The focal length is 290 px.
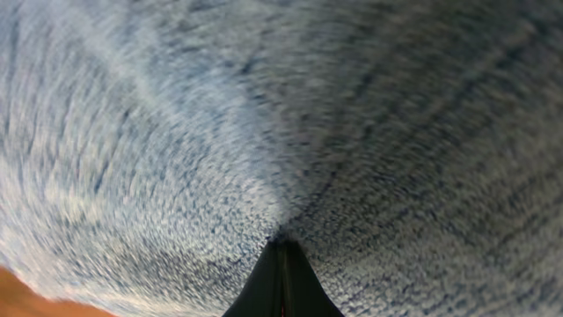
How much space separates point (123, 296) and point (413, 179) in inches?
5.04

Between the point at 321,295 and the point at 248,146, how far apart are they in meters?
0.04

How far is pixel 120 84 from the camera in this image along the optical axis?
0.07 m

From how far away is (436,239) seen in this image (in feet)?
0.26

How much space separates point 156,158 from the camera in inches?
3.24

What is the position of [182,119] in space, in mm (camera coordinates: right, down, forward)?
(-25, -10, 74)

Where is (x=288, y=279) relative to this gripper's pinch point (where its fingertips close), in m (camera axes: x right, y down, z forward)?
(0.002, -0.006, -0.026)

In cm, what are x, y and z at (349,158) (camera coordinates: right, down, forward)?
(1.8, 0.0, 7.1)

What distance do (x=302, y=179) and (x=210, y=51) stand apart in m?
0.04

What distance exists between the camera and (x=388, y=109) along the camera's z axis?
63 mm

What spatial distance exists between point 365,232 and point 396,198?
0.01 metres

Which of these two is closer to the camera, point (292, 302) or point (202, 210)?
point (292, 302)

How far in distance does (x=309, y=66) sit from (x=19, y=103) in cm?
8.3

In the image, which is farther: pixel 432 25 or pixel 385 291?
pixel 385 291

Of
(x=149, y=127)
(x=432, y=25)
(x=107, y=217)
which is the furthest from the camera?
(x=107, y=217)

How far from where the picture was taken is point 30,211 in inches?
4.17

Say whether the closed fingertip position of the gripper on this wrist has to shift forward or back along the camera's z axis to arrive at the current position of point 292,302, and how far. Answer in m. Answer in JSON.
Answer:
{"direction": "back", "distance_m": 0.037}

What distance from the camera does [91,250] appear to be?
0.365 ft

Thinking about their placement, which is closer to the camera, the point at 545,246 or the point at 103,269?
the point at 545,246

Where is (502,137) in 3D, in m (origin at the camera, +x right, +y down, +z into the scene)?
(0.048, -0.004, 0.061)

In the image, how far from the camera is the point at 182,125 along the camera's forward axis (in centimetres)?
7.5

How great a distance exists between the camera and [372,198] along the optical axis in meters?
0.08

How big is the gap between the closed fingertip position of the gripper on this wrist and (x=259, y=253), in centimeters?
0.7

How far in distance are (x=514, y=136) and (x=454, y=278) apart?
0.05 meters

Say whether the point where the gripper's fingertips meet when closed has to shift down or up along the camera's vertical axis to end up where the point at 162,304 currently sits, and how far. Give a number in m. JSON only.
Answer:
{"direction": "down", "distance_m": 0.028}

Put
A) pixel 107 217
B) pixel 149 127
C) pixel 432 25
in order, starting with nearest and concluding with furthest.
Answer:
1. pixel 432 25
2. pixel 149 127
3. pixel 107 217

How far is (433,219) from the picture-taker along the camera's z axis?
7.5 centimetres
